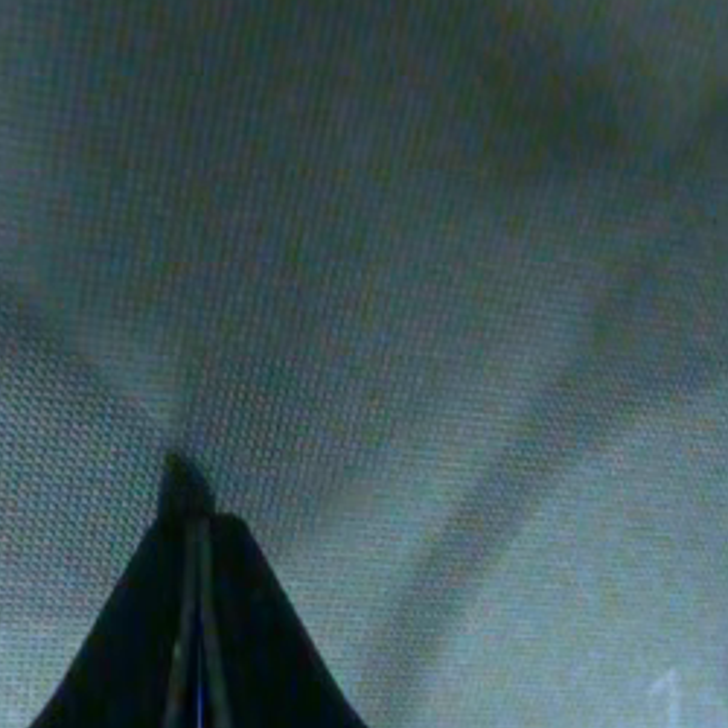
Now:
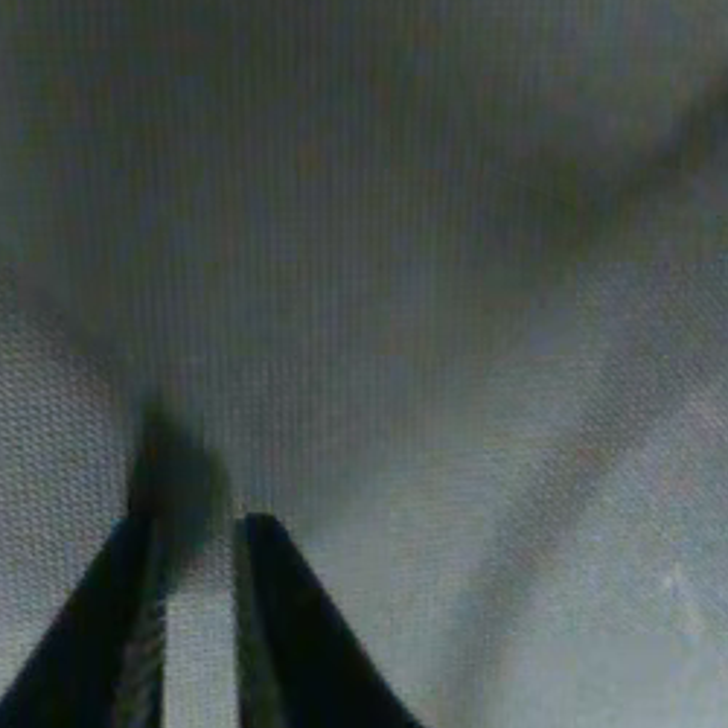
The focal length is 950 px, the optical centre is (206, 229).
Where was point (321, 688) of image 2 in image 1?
on the gripper
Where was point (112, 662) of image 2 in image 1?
on the gripper
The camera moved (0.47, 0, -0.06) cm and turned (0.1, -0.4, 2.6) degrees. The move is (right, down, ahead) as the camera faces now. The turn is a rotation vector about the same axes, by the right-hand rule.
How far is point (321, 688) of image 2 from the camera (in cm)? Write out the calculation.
Same point in image 1: it moves with the camera, so can't triangulate
Estimated depth ≈ 6.0 cm
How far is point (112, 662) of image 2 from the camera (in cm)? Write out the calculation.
Same point in image 1: it moves with the camera, so can't triangulate
Estimated depth ≈ 6.5 cm
